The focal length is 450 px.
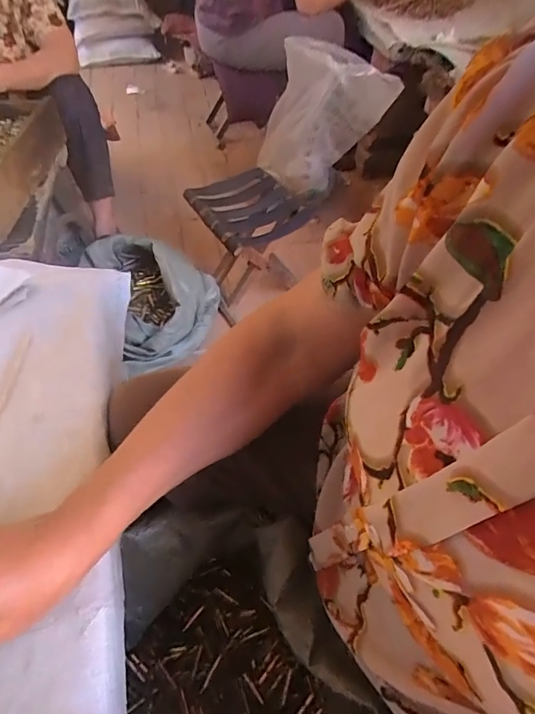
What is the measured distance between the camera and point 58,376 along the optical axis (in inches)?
18.64

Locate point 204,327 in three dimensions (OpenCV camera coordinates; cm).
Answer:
(-17.2, -8.0, 122.0)

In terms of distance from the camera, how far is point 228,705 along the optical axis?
533 mm

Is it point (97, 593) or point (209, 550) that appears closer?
point (97, 593)

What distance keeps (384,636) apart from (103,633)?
0.206 m

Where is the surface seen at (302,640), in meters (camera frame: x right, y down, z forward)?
(0.033, 0.267, 0.421)

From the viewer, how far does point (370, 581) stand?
0.335m

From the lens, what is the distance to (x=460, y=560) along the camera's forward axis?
20.8cm

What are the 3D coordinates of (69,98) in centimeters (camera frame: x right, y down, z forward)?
(-48.6, -63.3, 109.2)

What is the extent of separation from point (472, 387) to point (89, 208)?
1.352 meters

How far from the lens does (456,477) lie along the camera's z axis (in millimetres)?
211

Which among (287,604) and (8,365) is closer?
(287,604)

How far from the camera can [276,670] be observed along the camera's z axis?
557 mm

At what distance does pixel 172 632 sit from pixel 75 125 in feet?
3.800

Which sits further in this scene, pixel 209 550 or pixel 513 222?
pixel 209 550

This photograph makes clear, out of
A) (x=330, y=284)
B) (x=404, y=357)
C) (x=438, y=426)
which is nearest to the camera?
(x=438, y=426)

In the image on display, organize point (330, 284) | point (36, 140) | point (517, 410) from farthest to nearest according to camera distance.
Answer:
point (36, 140)
point (330, 284)
point (517, 410)

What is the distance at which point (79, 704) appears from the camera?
0.298 m

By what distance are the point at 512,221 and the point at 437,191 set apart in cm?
4.3

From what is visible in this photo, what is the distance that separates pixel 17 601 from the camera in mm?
285

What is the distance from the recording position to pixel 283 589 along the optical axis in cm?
43.6

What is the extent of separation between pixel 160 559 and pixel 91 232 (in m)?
1.147

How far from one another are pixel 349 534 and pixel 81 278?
454 millimetres
